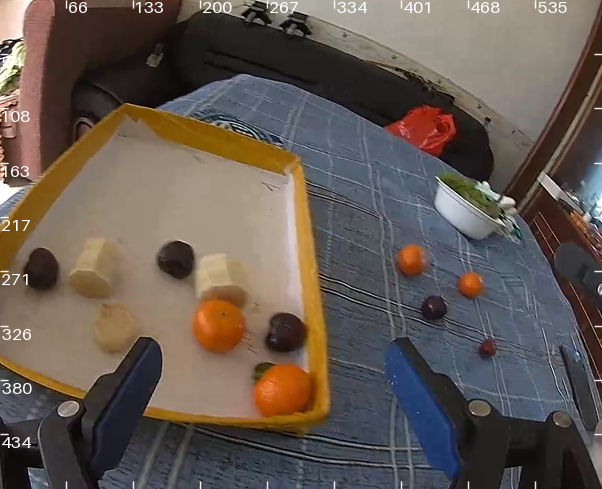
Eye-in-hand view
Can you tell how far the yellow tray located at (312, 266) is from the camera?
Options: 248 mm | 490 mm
248 mm
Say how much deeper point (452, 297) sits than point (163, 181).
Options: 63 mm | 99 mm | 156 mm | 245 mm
63 mm
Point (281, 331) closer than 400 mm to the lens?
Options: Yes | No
Yes
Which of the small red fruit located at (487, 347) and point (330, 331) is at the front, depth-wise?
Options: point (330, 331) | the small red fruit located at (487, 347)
point (330, 331)
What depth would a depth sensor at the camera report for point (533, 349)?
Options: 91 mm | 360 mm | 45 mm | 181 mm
360 mm
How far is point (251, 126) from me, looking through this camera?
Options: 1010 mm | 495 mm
495 mm
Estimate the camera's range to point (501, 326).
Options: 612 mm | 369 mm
369 mm
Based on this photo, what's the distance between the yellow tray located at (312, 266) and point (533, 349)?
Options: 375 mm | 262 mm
375 mm
